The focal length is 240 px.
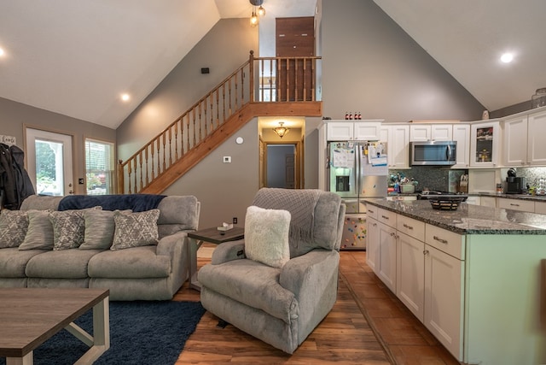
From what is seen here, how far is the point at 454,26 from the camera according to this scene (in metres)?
3.67

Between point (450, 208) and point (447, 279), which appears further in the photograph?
point (450, 208)

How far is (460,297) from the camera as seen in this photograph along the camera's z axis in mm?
1453

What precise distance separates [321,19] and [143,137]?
15.1ft

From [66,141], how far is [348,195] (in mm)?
5088

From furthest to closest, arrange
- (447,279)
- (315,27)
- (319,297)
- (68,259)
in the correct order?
(315,27) → (68,259) → (319,297) → (447,279)

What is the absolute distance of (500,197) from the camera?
3.58m

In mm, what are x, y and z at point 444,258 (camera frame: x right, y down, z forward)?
(1120, 497, 1590)

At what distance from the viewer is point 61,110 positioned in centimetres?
420

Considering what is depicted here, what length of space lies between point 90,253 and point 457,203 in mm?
3427

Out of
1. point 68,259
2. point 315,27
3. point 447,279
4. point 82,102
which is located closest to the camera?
point 447,279

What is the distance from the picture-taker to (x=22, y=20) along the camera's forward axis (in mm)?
2867

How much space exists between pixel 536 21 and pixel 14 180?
6.91 metres

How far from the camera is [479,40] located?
3.56 m

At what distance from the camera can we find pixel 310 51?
18.1 feet

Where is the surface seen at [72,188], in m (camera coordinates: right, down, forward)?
(-3.68, 0.11, 4.47)

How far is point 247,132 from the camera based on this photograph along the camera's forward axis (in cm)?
458

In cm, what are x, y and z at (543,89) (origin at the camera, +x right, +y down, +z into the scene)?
(372, -128, 334)

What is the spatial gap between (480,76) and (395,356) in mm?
4641

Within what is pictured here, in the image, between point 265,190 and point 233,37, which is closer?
point 265,190

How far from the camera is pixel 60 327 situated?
1.28 m

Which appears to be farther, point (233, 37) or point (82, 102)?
point (233, 37)

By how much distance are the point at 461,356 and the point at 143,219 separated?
2801 millimetres
